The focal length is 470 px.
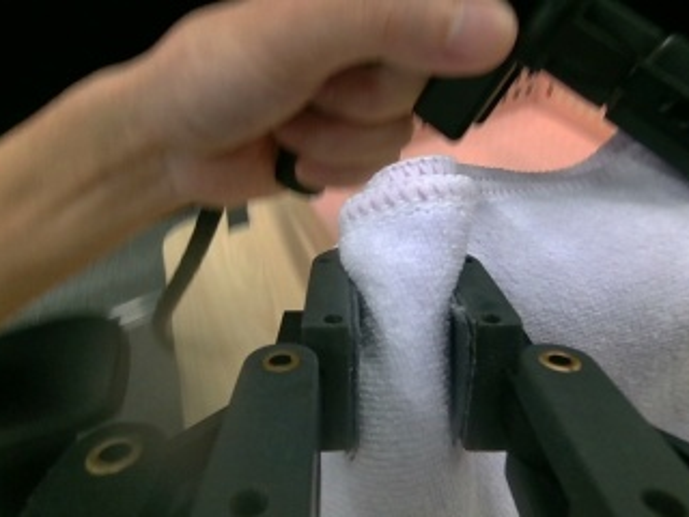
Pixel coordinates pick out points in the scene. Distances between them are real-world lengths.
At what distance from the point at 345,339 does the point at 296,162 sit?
0.375 ft

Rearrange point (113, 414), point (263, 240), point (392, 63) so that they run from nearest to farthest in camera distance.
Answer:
1. point (392, 63)
2. point (113, 414)
3. point (263, 240)

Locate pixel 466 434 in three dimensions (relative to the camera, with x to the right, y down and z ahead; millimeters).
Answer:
(20, 29, 77)

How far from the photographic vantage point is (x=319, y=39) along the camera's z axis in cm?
12.6

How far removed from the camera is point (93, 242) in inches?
7.11

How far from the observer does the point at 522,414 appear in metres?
0.068

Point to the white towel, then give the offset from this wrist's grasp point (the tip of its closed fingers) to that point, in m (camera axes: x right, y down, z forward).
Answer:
(649, 322), offset (0.051, 0.006, -0.020)

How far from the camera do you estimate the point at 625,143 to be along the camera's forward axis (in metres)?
0.134

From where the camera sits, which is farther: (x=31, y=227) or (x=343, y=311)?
(x=31, y=227)

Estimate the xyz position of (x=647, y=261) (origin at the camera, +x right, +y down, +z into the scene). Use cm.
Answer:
(6.3, 0.1, 9.6)

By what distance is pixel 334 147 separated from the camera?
0.164m

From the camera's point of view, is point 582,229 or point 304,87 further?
point 304,87

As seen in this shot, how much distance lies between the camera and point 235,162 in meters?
0.170

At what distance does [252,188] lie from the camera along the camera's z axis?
18.0cm

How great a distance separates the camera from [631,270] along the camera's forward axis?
9.5cm

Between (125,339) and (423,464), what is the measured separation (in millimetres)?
273

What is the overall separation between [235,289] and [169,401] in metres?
0.098
